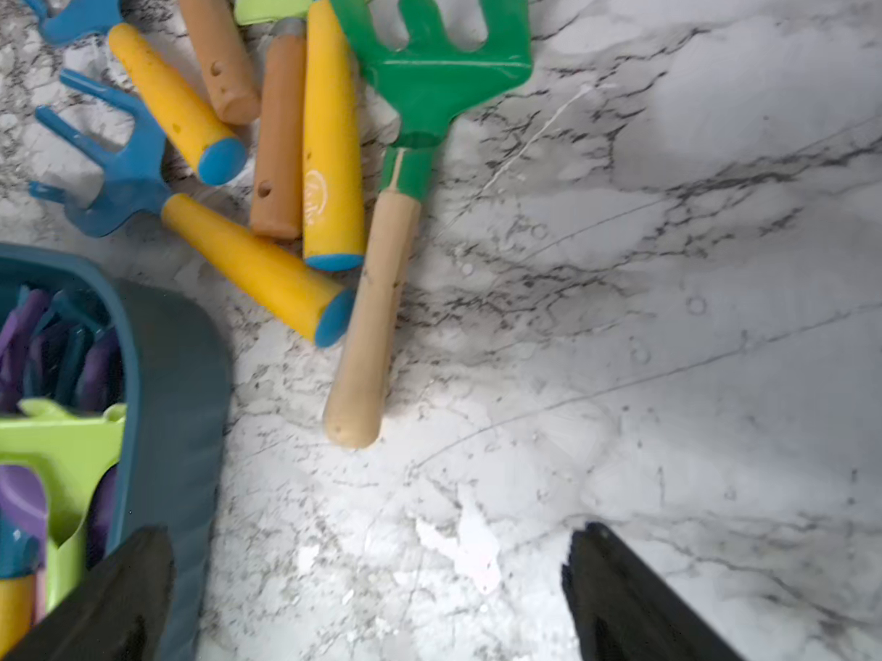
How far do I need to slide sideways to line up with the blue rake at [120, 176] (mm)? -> left: 135 millimeters
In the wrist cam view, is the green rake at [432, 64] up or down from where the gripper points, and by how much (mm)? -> up: 74 millimeters
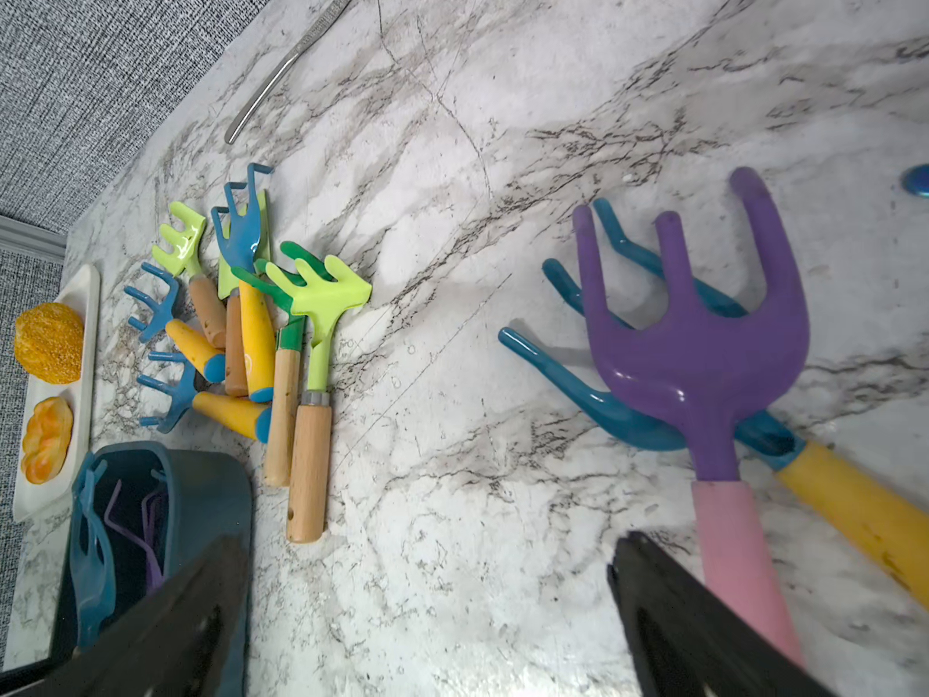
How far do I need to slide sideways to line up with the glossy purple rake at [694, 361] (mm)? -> right: 99 millimeters
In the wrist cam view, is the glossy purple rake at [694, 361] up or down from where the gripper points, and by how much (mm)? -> up: 15 millimeters
